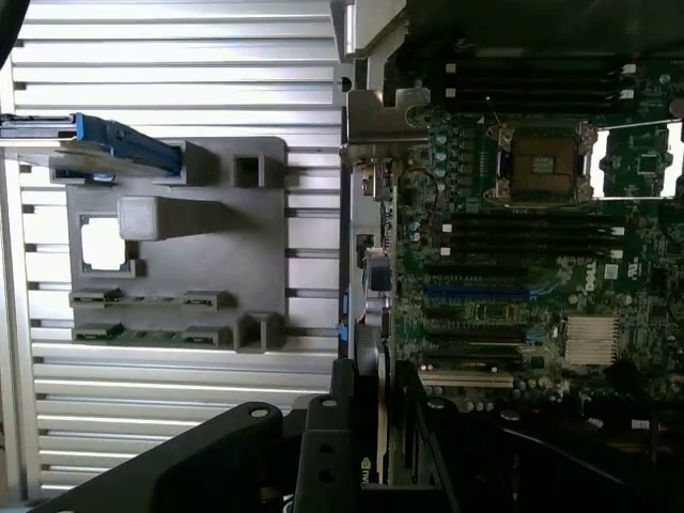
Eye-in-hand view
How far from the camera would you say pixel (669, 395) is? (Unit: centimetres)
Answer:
38.6
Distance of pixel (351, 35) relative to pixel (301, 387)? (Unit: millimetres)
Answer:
318
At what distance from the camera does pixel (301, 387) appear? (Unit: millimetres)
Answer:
422
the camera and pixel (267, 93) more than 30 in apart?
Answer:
No.
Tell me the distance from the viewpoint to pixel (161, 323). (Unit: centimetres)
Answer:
41.8
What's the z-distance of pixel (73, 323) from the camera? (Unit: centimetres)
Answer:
43.5
